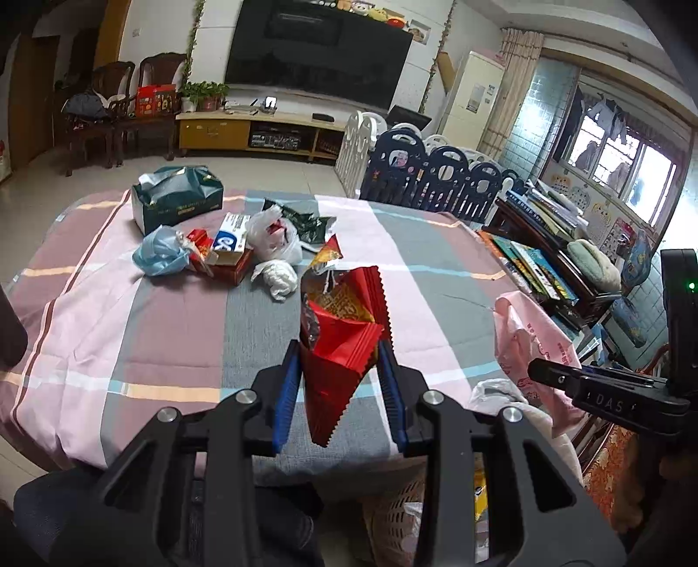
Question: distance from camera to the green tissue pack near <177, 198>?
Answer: 36.1 cm

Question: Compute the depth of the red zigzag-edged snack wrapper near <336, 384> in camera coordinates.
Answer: 9.8 cm

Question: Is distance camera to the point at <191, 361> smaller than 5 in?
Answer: No

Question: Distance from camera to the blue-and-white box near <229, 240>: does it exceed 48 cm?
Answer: No

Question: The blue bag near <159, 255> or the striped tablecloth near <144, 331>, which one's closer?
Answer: The striped tablecloth

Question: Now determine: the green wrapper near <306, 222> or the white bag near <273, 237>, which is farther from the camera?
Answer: The green wrapper

